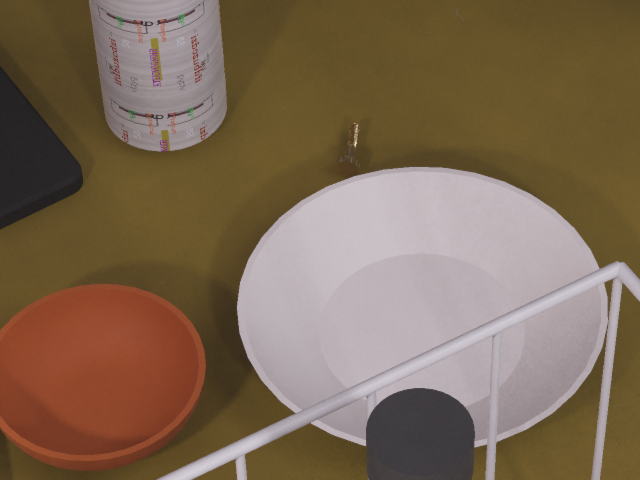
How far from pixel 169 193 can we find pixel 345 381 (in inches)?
5.73

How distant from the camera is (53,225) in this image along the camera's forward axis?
1.08m

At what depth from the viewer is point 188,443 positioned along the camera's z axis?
994mm

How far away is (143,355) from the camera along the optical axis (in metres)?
1.02

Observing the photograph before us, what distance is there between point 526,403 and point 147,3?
24.9 cm

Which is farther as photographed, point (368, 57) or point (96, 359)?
point (368, 57)

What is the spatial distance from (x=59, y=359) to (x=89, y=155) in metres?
0.13

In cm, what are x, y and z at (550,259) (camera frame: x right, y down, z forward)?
(10.5, 0.9, 103.7)

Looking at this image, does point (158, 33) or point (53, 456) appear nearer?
point (53, 456)

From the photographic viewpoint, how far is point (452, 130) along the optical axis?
3.658ft

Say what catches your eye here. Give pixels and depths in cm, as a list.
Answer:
- bowl (98, 376): 101.5 cm

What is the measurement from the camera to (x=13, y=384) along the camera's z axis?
39.40 inches

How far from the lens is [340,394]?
0.73m

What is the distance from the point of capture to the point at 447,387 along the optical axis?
1006mm

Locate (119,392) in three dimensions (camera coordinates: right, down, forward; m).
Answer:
(-0.089, 0.068, 1.009)

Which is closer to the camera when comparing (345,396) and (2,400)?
(345,396)

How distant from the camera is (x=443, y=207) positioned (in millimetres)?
1061

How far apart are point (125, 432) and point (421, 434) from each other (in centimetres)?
38.9
